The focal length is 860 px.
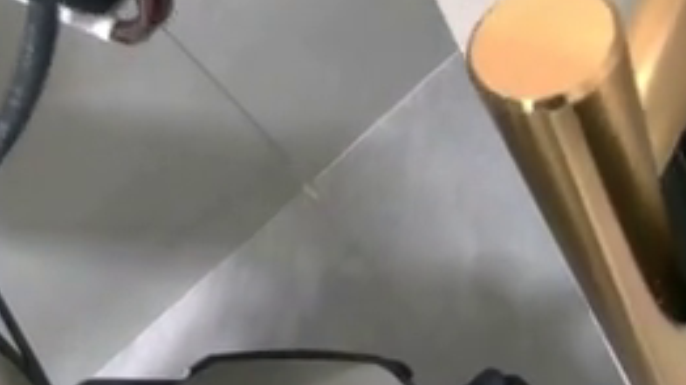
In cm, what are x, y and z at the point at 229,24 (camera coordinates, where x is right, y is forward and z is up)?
(-9.8, 72.2, 14.4)

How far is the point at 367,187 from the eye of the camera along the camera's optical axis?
0.895 m

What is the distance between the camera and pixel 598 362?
0.743 meters

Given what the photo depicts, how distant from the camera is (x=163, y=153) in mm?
792

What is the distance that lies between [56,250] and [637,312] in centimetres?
76.6

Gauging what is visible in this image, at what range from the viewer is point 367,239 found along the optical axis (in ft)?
2.867

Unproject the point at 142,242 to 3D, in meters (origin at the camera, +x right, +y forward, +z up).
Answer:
(-0.206, 0.864, -0.050)

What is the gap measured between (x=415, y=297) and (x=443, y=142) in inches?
6.26

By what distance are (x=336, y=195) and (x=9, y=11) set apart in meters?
0.406

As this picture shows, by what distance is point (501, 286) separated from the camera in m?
0.793

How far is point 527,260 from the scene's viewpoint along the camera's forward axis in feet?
2.599

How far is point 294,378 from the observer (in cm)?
57.6

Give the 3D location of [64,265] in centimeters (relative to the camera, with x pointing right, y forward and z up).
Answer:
(-27.7, 83.0, -7.2)

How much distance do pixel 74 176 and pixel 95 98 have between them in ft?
0.294

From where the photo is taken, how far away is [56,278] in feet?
2.743

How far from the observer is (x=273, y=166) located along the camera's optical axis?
880 millimetres

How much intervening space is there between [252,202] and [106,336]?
0.748 feet
